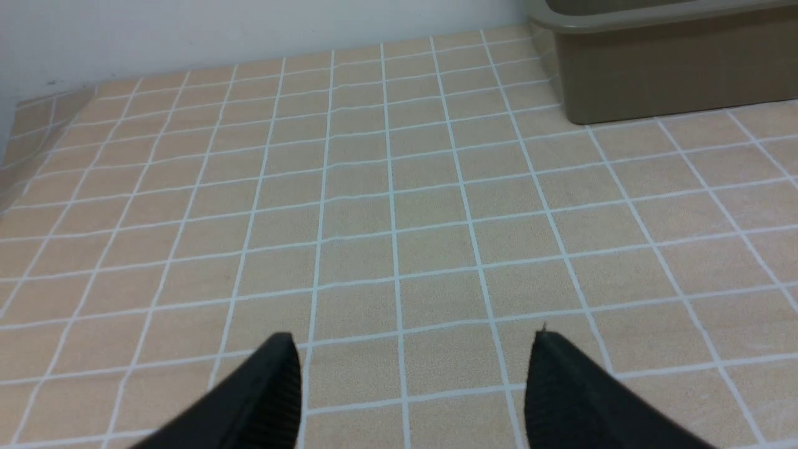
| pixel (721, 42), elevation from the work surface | 6.3 cm |
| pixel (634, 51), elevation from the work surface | 6.4 cm |
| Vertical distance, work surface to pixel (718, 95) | 1.8 cm |
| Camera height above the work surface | 24.3 cm |
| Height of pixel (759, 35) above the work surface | 6.5 cm |
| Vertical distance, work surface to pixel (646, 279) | 0.0 cm |
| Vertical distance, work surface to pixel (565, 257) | 0.0 cm |
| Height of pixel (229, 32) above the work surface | 2.7 cm |
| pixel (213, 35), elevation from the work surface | 2.6 cm |
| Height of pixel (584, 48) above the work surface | 7.0 cm |
